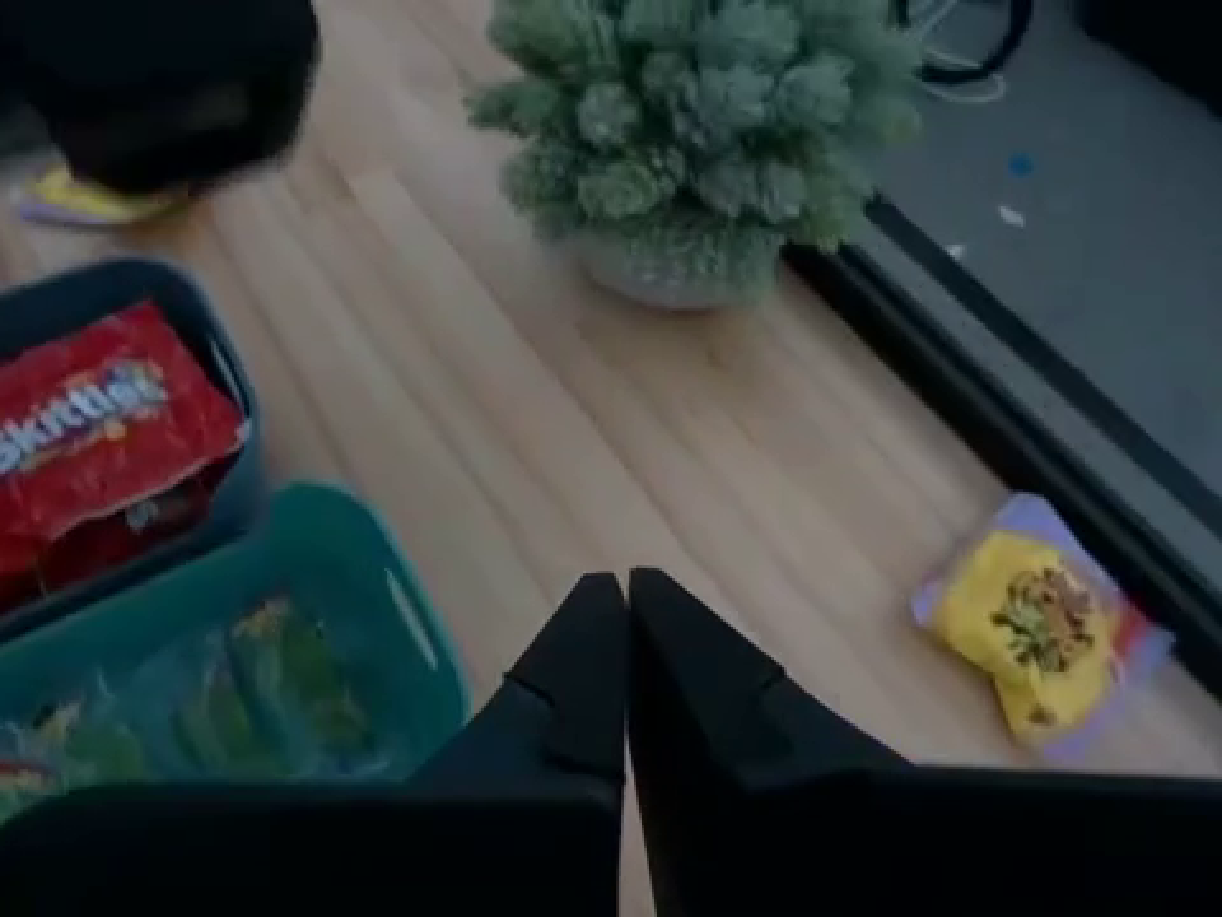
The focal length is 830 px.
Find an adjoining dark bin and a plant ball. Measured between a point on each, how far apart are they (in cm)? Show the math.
Adjoining dark bin: at (232, 495), depth ≈ 25.8 cm
Plant ball: at (706, 115), depth ≈ 25.8 cm
Gap in the image plane ≈ 18.9 cm
Depth gap = 25.8 - 25.8 = 0.0 cm
Straight-line distance = √(gap in the image plane² + depth gap²) = √(18.9² + 0.0²) = 18.9 cm
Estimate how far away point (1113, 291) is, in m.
1.535
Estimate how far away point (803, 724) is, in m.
0.065
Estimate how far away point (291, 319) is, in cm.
35.2
